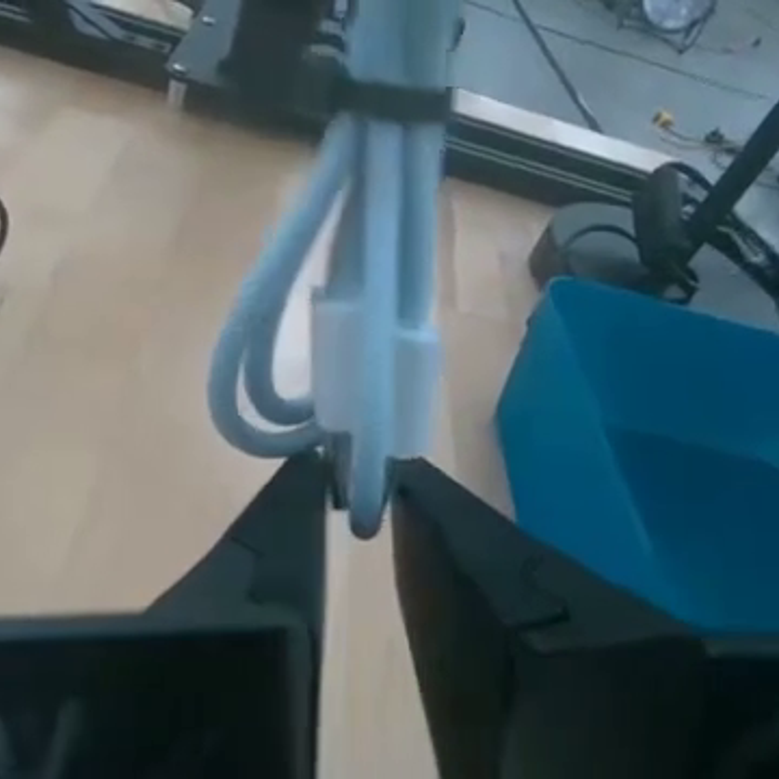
> Quick one: fingertip distance to the blue bin at [736, 466]?
1. 0.18 m
2. 0.31 m
2
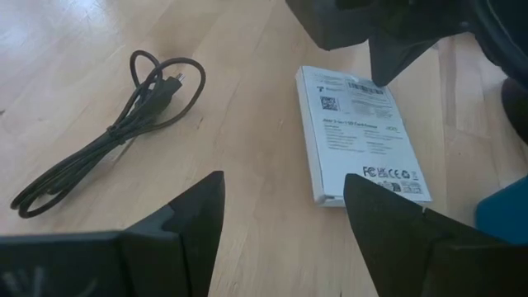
> Quick one: fingertip distance to the blue bin at [501, 214]?
1. 0.17 m
2. 0.12 m
3. 0.25 m
4. 0.35 m
1
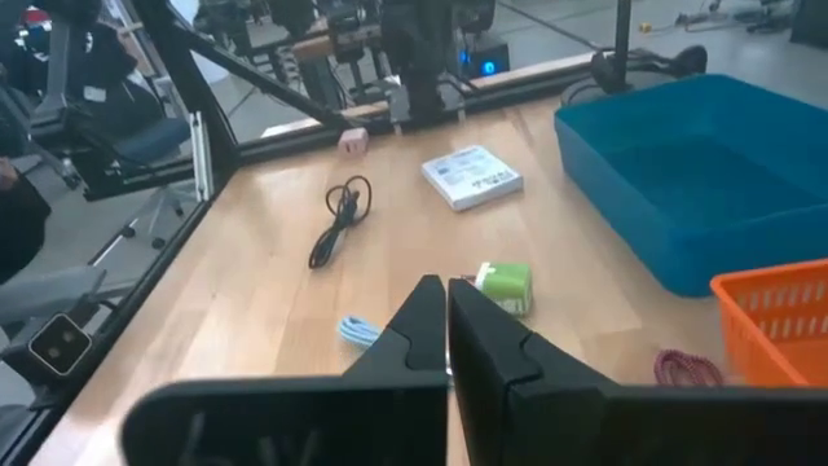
> Quick one: fingertip distance to the orange basket at [771, 298]?
1. 0.41 m
2. 0.24 m
2
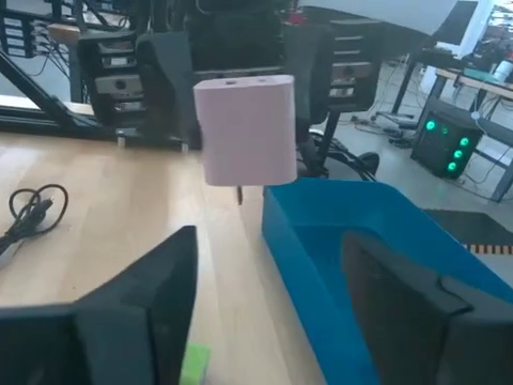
> Quick one: fingertip distance to the white charger block at [245, 105]?
1. 0.11 m
2. 0.06 m
3. 0.02 m
4. 0.03 m
2
